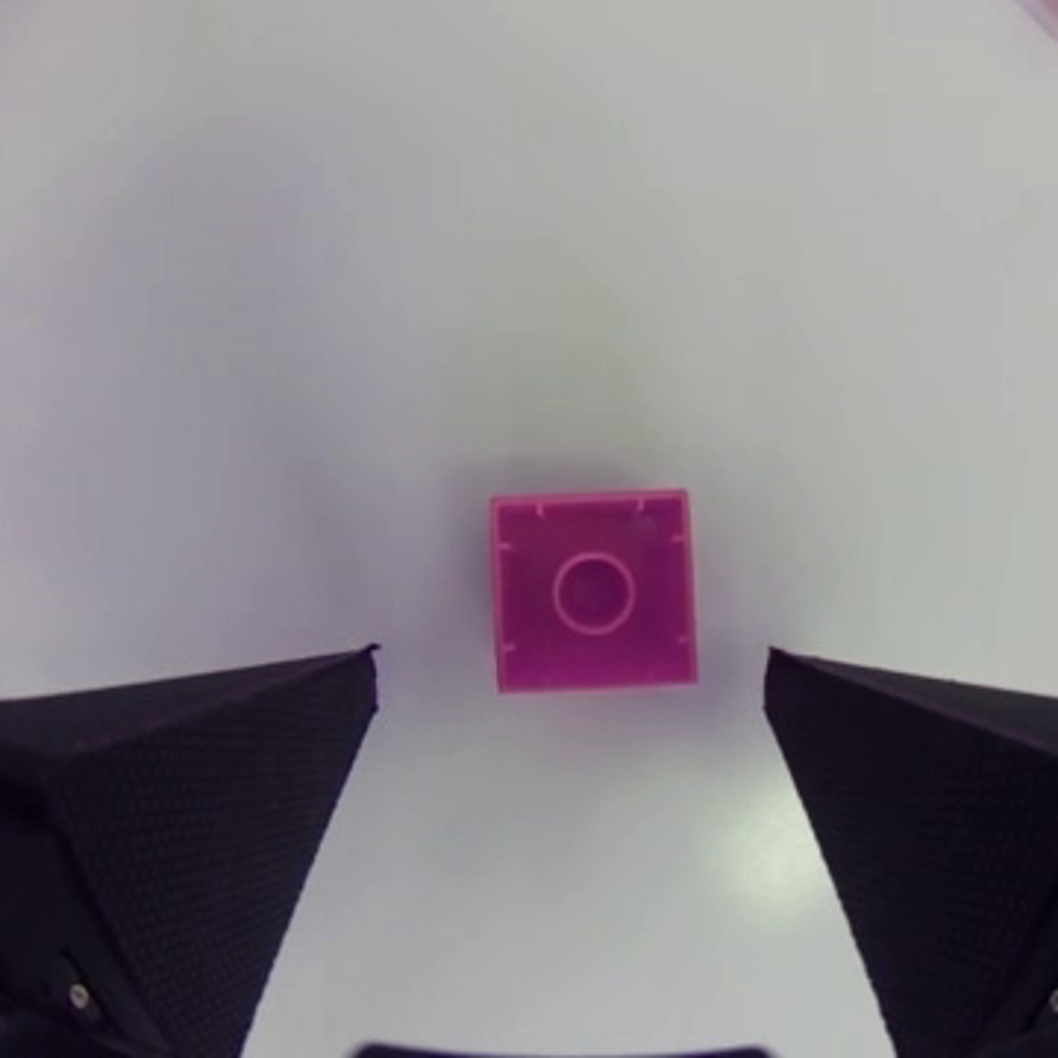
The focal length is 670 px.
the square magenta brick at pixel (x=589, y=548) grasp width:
3.2 centimeters
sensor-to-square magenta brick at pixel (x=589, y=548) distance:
10.9 centimeters
